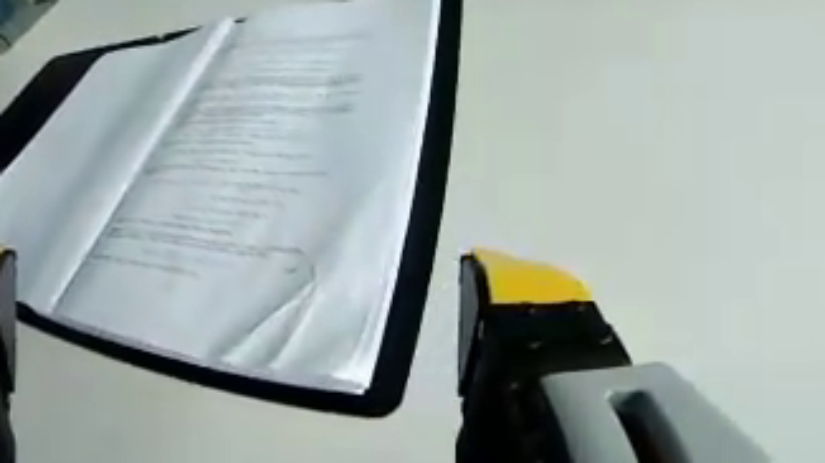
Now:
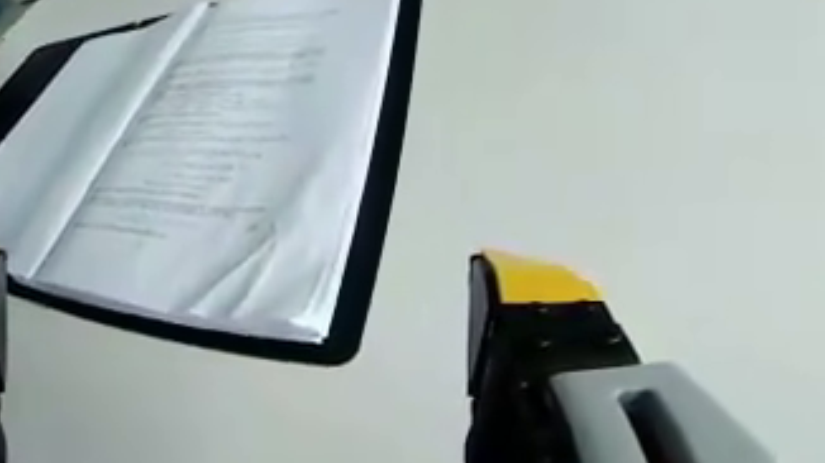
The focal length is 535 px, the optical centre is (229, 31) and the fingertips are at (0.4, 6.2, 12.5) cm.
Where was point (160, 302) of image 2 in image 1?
[193, 346]
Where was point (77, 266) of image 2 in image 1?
[100, 303]
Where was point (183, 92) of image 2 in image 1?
[211, 117]
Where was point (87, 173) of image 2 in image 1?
[108, 200]
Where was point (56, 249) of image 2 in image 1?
[76, 282]
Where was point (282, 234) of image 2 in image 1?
[322, 278]
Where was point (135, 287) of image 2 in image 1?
[164, 328]
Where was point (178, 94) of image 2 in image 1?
[205, 120]
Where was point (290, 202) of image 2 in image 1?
[330, 244]
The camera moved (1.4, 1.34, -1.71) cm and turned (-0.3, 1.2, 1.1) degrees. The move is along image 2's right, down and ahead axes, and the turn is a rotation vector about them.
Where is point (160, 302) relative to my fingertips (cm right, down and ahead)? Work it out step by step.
Same point in image 1: (193, 346)
Lens distortion: too large to triangulate
Depth by eye ≈ 23.2 cm
Right of the camera ≈ -3.3 cm
Down from the camera ≈ 13.0 cm
From the fingertips = (right, down, depth) - fingertips = (-3.3, 13.0, 23.2) - (0.4, 6.2, 12.5) = (-3.7, 6.8, 10.7) cm
Is that point where the fingertips would close? no
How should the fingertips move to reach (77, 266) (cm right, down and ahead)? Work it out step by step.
Same point in image 1: (100, 303)
Lens distortion: too large to triangulate
Depth by eye ≈ 27.6 cm
Right of the camera ≈ -8.7 cm
Down from the camera ≈ 13.5 cm
From the fingertips = (right, down, depth) - fingertips = (-8.7, 13.5, 27.6) - (0.4, 6.2, 12.5) = (-9.1, 7.3, 15.1) cm
Is that point where the fingertips would close? no
